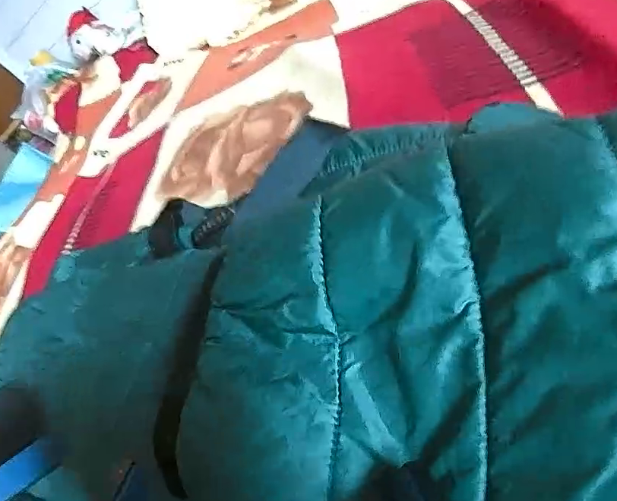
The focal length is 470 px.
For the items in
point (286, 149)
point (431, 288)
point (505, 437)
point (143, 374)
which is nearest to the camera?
point (505, 437)

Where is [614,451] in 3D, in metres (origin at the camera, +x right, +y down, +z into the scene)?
(0.076, 0.043, 0.088)

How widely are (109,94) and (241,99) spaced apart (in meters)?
0.59

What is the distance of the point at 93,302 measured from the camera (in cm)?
26.8

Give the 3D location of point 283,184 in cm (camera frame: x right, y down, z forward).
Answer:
(-1.4, -3.9, 26.9)

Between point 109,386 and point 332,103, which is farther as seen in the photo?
point 332,103

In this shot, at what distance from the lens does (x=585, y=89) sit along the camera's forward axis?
0.24m

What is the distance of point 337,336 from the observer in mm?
148

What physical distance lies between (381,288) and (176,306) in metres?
0.11

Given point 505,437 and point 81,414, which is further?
point 81,414

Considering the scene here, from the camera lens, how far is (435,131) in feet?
0.77

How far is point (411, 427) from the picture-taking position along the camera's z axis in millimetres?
126

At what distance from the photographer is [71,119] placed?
97.5 centimetres

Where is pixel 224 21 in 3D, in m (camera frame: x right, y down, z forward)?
(-0.159, -0.489, 0.890)

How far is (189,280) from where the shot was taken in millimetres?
225

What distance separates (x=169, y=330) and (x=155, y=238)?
14.4cm

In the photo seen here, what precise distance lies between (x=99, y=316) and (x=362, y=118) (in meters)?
0.23

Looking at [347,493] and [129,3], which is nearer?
[347,493]

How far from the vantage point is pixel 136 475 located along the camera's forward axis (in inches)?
3.85

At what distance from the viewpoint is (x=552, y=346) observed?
0.11 m

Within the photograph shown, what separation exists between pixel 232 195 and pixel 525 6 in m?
0.30

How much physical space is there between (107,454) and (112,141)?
0.67 m

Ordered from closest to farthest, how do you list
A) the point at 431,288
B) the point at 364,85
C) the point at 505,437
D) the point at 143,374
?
the point at 505,437 → the point at 431,288 → the point at 143,374 → the point at 364,85
